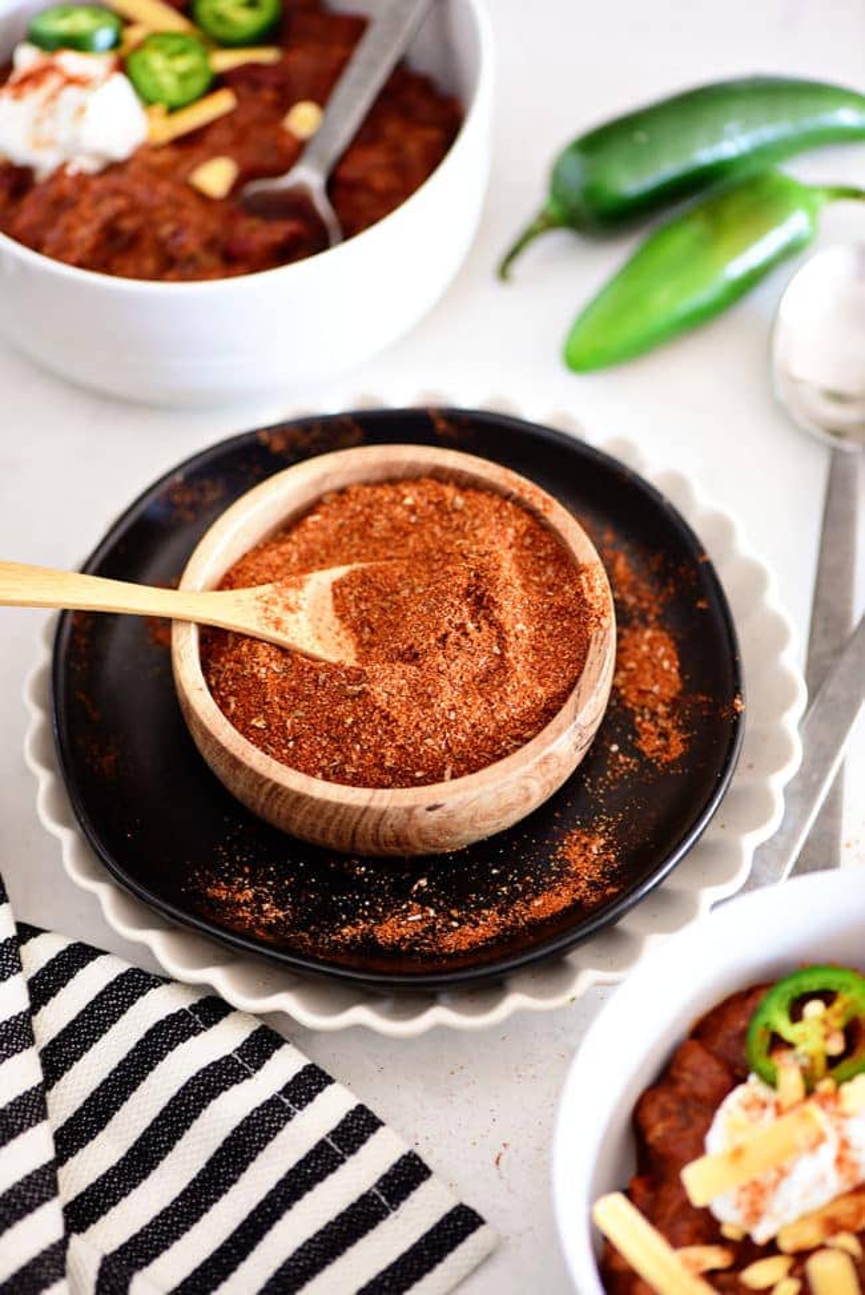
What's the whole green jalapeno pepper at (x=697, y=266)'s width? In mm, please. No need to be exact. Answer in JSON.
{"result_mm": 28}
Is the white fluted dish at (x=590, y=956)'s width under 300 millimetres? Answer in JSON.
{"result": true}
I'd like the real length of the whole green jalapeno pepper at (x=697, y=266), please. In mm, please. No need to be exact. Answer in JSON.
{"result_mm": 90}
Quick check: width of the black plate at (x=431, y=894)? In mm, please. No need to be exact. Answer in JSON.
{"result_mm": 148}
